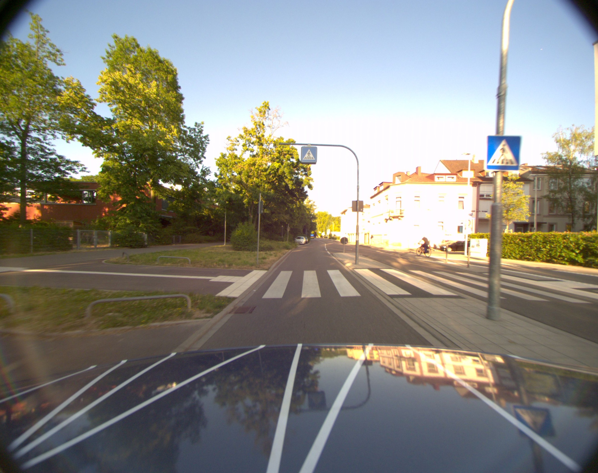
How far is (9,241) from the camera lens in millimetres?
11760

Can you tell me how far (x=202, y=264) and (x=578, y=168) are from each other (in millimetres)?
51419

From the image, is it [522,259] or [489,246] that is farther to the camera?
[489,246]

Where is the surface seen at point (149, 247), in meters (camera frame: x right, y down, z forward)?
(-14.37, 0.84, 20.09)

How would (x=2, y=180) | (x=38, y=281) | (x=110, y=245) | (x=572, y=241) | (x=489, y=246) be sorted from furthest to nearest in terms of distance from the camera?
(x=2, y=180) > (x=110, y=245) > (x=489, y=246) > (x=572, y=241) > (x=38, y=281)

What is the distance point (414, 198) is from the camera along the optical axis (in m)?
30.3

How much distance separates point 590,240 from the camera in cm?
1061

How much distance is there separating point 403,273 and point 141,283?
9861 millimetres

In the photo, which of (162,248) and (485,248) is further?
(162,248)

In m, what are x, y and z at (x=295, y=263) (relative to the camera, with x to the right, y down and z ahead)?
(-0.26, 1.47, 12.46)

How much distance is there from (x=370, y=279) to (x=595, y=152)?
1802 centimetres

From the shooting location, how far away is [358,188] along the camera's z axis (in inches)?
414

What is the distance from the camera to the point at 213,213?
1447 inches

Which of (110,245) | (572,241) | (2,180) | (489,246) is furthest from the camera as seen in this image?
(2,180)

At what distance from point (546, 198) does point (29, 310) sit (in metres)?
49.1

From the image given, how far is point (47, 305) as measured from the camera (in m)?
4.54

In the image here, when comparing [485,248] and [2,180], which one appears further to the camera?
[2,180]

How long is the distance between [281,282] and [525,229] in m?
44.2

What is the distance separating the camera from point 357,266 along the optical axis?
10.6 metres

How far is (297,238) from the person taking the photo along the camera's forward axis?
130 feet

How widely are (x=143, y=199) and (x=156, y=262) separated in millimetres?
14423

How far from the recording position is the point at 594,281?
25.8 ft

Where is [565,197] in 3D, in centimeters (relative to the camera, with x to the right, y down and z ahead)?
(4094, -639, 3245)
